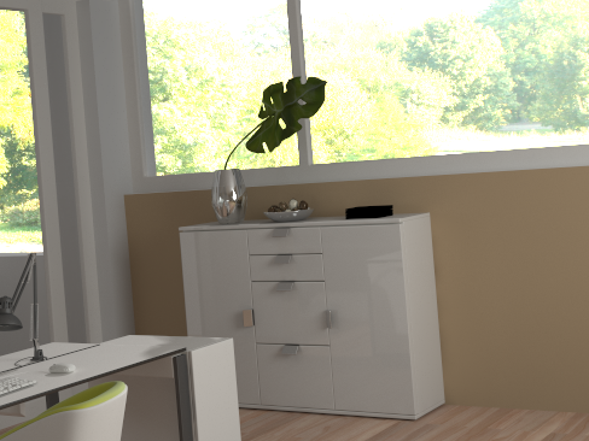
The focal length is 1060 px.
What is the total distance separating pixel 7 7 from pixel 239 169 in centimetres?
175

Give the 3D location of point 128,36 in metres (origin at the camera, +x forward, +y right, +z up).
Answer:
(7.22, -1.13, 1.26)

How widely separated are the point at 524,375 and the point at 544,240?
2.47ft

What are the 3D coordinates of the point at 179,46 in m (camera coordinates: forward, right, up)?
(7.02, -0.77, 1.16)

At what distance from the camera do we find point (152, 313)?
721cm

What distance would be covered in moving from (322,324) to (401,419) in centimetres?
68

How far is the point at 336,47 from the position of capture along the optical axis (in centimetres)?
637

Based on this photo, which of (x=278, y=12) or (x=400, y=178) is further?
(x=278, y=12)

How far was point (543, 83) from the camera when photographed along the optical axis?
5690 mm

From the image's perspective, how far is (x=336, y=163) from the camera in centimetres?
643

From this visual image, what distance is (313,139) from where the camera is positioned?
652 cm

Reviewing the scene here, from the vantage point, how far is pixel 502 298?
583cm

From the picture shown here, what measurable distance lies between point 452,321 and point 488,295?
0.27m

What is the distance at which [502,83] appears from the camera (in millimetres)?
5819

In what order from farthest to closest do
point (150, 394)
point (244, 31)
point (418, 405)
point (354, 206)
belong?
1. point (244, 31)
2. point (354, 206)
3. point (418, 405)
4. point (150, 394)

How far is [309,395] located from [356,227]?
1.03m

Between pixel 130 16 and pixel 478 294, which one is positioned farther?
pixel 130 16

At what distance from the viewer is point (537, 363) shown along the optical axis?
5760 millimetres

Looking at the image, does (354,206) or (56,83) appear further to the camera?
(56,83)

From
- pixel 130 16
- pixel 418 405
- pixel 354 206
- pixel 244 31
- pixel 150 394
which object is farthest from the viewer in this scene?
pixel 130 16

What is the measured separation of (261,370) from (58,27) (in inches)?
104

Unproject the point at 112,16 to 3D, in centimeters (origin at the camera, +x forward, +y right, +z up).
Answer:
(720, -124, 140)

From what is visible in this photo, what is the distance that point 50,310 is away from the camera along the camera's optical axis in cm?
679
